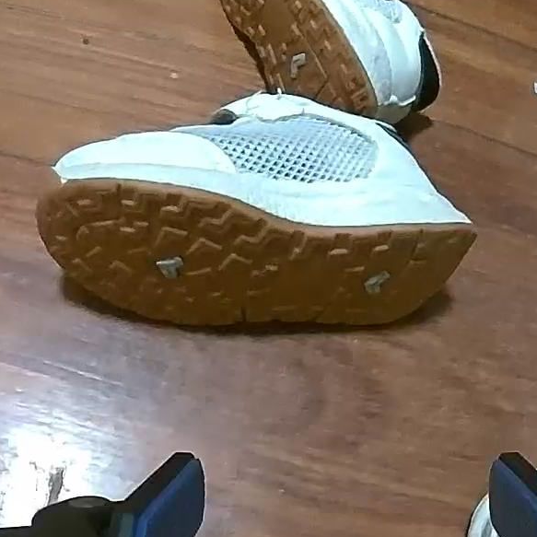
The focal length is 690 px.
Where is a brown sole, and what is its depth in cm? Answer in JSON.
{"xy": [180, 255], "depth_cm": 22.9}
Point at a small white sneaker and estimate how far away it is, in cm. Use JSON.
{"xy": [324, 22], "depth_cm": 27.7}
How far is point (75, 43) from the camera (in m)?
0.314
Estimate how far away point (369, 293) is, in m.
0.265
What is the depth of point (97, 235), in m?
0.219
